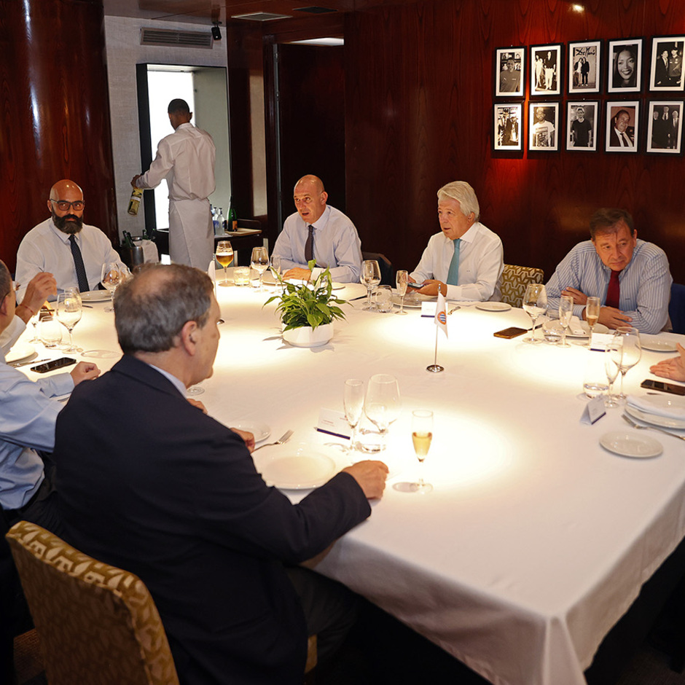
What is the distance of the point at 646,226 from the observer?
5.16 m

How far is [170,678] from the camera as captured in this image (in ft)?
4.59

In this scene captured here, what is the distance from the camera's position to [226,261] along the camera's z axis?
13.6ft

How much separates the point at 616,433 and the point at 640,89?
3753mm

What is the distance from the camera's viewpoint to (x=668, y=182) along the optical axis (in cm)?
499

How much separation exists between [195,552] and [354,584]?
370 millimetres

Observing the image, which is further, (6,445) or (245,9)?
(245,9)

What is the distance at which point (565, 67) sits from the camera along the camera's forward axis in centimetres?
536

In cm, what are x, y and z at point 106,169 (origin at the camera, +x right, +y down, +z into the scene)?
(-200, -147, 624)

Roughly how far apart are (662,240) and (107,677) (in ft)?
15.5

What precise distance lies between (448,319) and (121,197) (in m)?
5.35

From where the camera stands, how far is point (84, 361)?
2736mm

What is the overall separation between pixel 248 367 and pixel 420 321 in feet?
3.35

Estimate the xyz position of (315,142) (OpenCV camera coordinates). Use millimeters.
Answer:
(-314, -2358, 8688)

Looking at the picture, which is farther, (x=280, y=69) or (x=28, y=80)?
(x=280, y=69)

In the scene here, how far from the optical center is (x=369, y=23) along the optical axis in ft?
21.6

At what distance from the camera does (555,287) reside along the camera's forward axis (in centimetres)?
388

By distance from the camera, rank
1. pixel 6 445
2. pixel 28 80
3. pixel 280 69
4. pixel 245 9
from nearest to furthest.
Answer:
pixel 6 445 < pixel 28 80 < pixel 245 9 < pixel 280 69

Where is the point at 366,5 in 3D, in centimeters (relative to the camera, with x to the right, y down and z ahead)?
(21, -293, 640)

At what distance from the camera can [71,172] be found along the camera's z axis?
598 centimetres

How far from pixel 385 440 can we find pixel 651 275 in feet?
6.82

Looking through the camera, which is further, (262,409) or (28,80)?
(28,80)

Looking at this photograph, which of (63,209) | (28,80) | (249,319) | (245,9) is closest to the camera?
(249,319)
